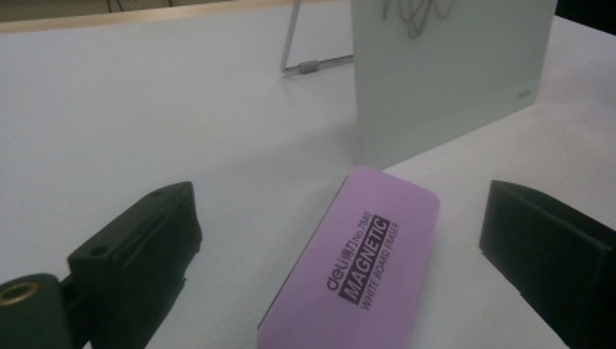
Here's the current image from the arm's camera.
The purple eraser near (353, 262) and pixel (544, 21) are 265 mm apart.
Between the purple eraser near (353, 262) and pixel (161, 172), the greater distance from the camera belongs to pixel (161, 172).
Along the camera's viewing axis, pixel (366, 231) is 150 mm out.
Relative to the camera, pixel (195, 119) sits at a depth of 238 mm.
